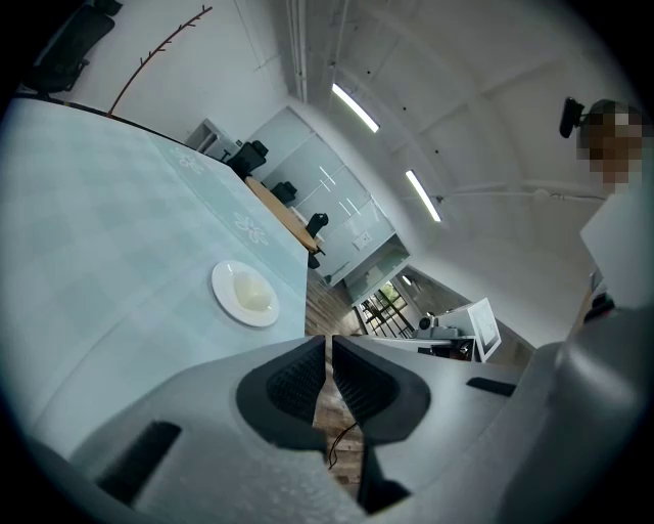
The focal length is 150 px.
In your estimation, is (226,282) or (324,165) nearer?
(226,282)

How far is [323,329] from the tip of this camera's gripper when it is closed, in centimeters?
219.2

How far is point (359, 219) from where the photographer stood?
3793 mm

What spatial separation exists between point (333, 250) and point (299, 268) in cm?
329.4

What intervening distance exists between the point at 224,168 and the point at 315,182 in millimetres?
3065

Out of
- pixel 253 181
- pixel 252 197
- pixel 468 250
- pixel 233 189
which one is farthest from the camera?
pixel 468 250

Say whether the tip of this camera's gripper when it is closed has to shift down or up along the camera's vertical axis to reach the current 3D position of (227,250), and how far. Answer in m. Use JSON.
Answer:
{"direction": "up", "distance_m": 0.079}

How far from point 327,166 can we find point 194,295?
3954 mm

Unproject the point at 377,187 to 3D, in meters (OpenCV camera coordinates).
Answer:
(1.293, -1.860, 3.583)

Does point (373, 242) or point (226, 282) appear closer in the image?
point (226, 282)

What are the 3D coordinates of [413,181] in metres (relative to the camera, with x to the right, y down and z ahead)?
(1.626, -1.493, 2.483)

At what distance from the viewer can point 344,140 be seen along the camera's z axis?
3180 millimetres

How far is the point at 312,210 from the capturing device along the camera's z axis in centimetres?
360.7

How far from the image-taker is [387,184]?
3563mm

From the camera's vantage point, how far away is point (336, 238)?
151.89 inches

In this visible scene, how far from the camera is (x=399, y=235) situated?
12.948 ft

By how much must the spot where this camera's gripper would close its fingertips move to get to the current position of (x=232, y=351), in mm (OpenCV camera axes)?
(-136, 70, 66)

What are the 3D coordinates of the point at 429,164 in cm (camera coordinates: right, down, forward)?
(219.6, -206.8, 260.9)

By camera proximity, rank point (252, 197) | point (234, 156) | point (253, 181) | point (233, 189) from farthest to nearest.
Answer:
point (234, 156), point (253, 181), point (252, 197), point (233, 189)

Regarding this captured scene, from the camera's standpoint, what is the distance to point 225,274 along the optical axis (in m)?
0.26

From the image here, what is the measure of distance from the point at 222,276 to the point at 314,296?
2529 mm

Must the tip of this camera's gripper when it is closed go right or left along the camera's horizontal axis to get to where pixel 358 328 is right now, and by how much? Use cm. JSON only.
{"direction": "right", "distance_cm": 75.0}

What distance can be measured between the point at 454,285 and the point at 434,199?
1.85 metres

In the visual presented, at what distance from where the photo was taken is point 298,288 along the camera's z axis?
0.51m

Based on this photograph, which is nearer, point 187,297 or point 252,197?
point 187,297

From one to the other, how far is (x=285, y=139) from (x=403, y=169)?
9.713 feet

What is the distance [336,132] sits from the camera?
10.182ft
